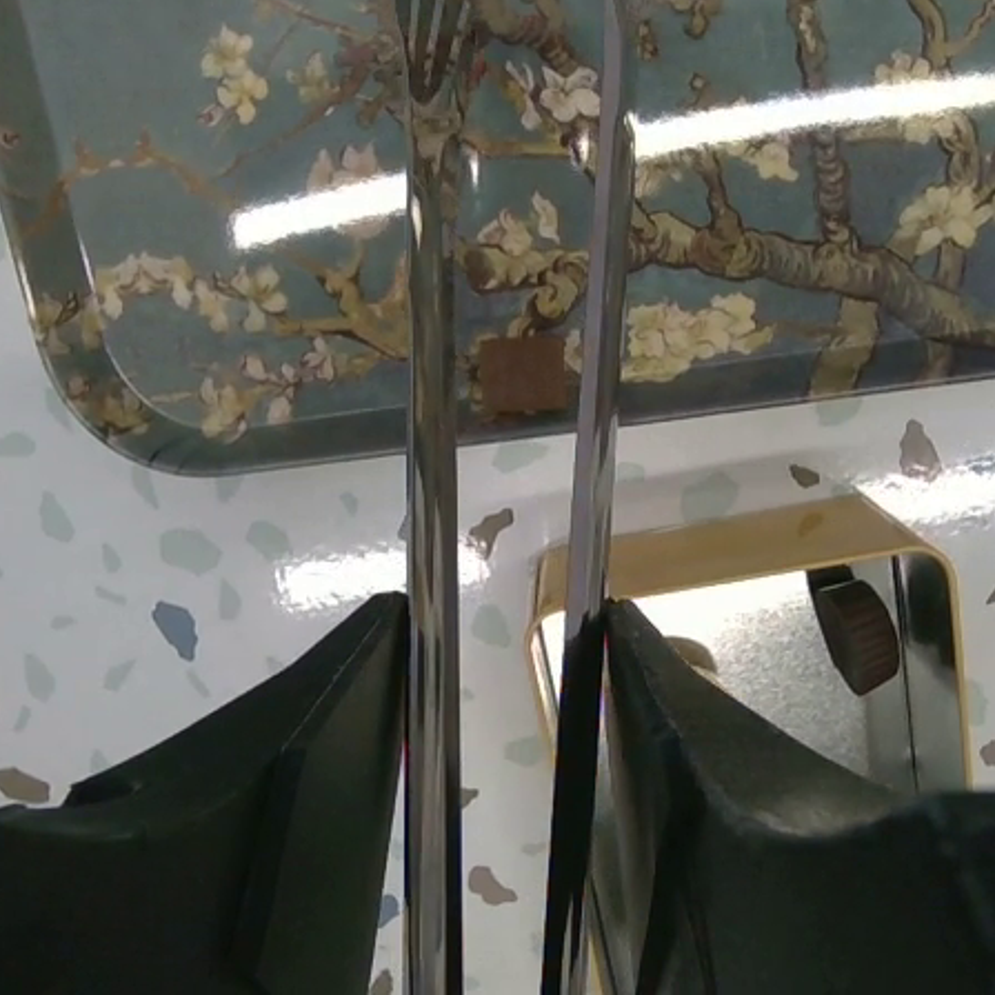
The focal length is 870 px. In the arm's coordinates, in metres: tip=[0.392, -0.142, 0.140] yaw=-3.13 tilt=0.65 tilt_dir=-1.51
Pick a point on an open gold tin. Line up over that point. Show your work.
Open gold tin: at (716, 563)
Spot straight below the gripper: (535, 471)
Offset right in the picture ~ 0.053 m
Offset up in the picture ~ -0.020 m
Picture right, in the arm's axes = (cos(yaw), sin(yaw)) = (cos(-3.13), sin(-3.13)) = (-1.000, -0.012)
Picture up, in the arm's axes = (-sin(yaw), cos(yaw)) = (0.012, -1.000)
Move = offset right * picture right + offset up * picture up = 0.053 * (-1.000, -0.012) + (-0.020) * (0.012, -1.000) = (-0.053, 0.019) m
Target = tip + move = (0.392, -0.142) + (-0.053, 0.019) = (0.339, -0.123) m
Length of the move = sqrt((-0.053)**2 + 0.019**2) = 0.056 m
Lined up before the move (within 0.02 m)? 0.056 >= 0.02, so no
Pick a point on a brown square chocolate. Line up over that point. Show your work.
Brown square chocolate: at (523, 376)
Spot straight below the gripper: (535, 471)
Offset right in the picture ~ -0.003 m
Offset up in the picture ~ 0.031 m
Picture right, in the arm's axes = (cos(yaw), sin(yaw)) = (cos(-3.13), sin(-3.13)) = (-1.000, -0.012)
Picture up, in the arm's axes = (-sin(yaw), cos(yaw)) = (0.012, -1.000)
Move = offset right * picture right + offset up * picture up = -0.003 * (-1.000, -0.012) + 0.031 * (0.012, -1.000) = (0.003, -0.031) m
Target = tip + move = (0.392, -0.142) + (0.003, -0.031) = (0.395, -0.173) m
Length of the move = sqrt(0.003**2 + (-0.031)**2) = 0.031 m
Lined up before the move (within 0.02 m)? 0.031 >= 0.02, so no
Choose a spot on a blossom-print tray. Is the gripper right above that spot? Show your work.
Blossom-print tray: at (161, 196)
Spot straight below the gripper: (535, 471)
Offset right in the picture ~ -0.108 m
Offset up in the picture ~ 0.081 m
Picture right, in the arm's axes = (cos(yaw), sin(yaw)) = (cos(-3.13), sin(-3.13)) = (-1.000, -0.012)
Picture up, in the arm's axes = (-sin(yaw), cos(yaw)) = (0.012, -1.000)
Move = offset right * picture right + offset up * picture up = -0.108 * (-1.000, -0.012) + 0.081 * (0.012, -1.000) = (0.109, -0.080) m
Target = tip + move = (0.392, -0.142) + (0.109, -0.080) = (0.501, -0.222) m
Length of the move = sqrt(0.109**2 + (-0.080)**2) = 0.135 m
Lined up (within 0.02 m)? 0.135 >= 0.02, so no
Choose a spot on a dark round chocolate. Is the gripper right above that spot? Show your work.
Dark round chocolate: at (851, 622)
Spot straight below the gripper: (535, 471)
Offset right in the picture ~ 0.096 m
Offset up in the picture ~ -0.041 m
Picture right, in the arm's axes = (cos(yaw), sin(yaw)) = (cos(-3.13), sin(-3.13)) = (-1.000, -0.012)
Picture up, in the arm's axes = (-sin(yaw), cos(yaw)) = (0.012, -1.000)
Move = offset right * picture right + offset up * picture up = 0.096 * (-1.000, -0.012) + (-0.041) * (0.012, -1.000) = (-0.096, 0.040) m
Target = tip + move = (0.392, -0.142) + (-0.096, 0.040) = (0.296, -0.102) m
Length of the move = sqrt((-0.096)**2 + 0.040**2) = 0.104 m
Lined up (within 0.02 m)? 0.104 >= 0.02, so no
